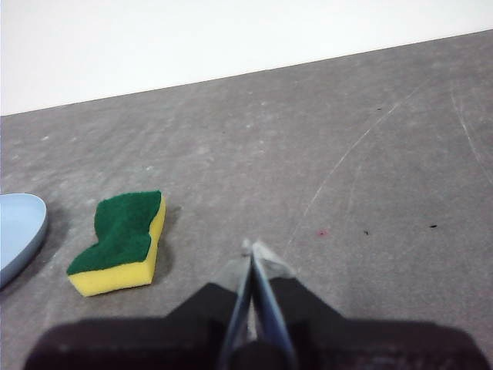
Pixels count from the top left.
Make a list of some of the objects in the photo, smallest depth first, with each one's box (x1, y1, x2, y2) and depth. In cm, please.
green and yellow sponge: [67, 191, 166, 297], 31.4 cm
light blue plate: [0, 193, 47, 288], 41.4 cm

